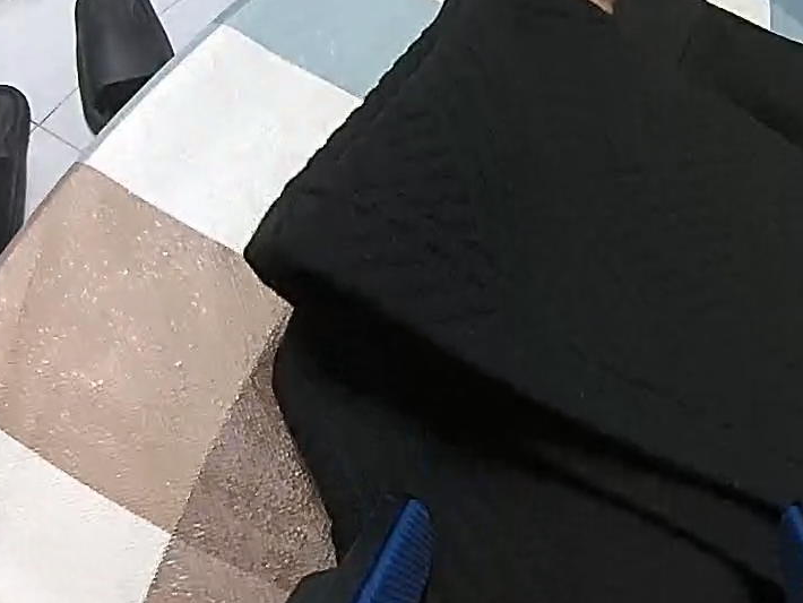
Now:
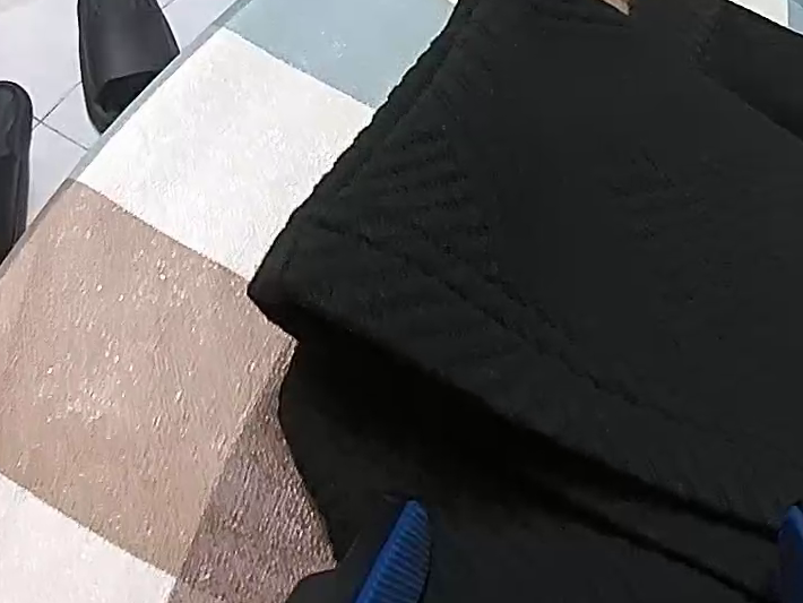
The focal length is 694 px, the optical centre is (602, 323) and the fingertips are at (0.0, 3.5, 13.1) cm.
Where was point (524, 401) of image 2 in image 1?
[507, 361]
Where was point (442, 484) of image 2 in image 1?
[433, 451]
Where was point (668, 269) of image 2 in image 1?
[648, 243]
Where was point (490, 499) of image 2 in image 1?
[480, 462]
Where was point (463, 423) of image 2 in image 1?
[448, 386]
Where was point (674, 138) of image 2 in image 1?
[654, 124]
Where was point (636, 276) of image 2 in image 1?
[616, 248]
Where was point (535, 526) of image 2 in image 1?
[527, 494]
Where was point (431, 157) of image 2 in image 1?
[417, 134]
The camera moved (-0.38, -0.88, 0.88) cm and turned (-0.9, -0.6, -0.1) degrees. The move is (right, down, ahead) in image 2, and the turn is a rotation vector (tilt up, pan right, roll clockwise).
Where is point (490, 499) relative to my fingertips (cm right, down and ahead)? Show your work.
Match in image 1: (480, 462)
Lens distortion: small
Corrected for the turn = (480, 462) rotated by (0.9, 0.6, 0.1) degrees = (488, 450)
Disparity in y = 450 − 499 = -49 px
Pixels from centre = 450 − 323 = 127 px
Depth = (focal length × move down − pixels from centre × move ahead) / disparity = (694 × (-0.88) − 127 × 0.88) / (-49) = (-610.72 − 111.76) / (-49) = -722.48 / (-49) = 14.7 cm
Right of the camera ≈ -2.5 cm
Down from the camera ≈ 3.9 cm
From the fingertips = (right, down, depth) − fingertips = (-2.5, 3.9, 14.7) − (0.0, 3.5, 13.1) = (-2.5, 0.4, 1.6) cm
If I closed now, would that point be between the fingertips? no
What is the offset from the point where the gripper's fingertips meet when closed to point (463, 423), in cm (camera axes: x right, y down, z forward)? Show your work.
Match in image 1: (448, 386)
Lens distortion: small
Corrected for the turn = (448, 386) rotated by (0.9, 0.6, 0.1) degrees = (456, 375)
Disparity in y = 375 − 423 = -48 px
Pixels from centre = 375 − 323 = 52 px
Depth = (focal length × move down − pixels from centre × move ahead) / disparity = (694 × (-0.88) − 52 × 0.88) / (-48) = (-610.72 − 45.76) / (-48) = -656.48 / (-48) = 13.7 cm
Right of the camera = (x − centre x) × depth / focal length = (463 − 602) × 13.7 / 694 = -2.7 cm
Down from the camera = (y − centre y) × depth / focal length = (423 − 323) × 13.7 / 694 = 2.0 cm
From the fingertips = (right, down, depth) − fingertips = (-2.7, 2.0, 13.7) − (0.0, 3.5, 13.1) = (-2.7, -1.5, 0.6) cm
If I closed now, would that point be between the fingertips? maybe
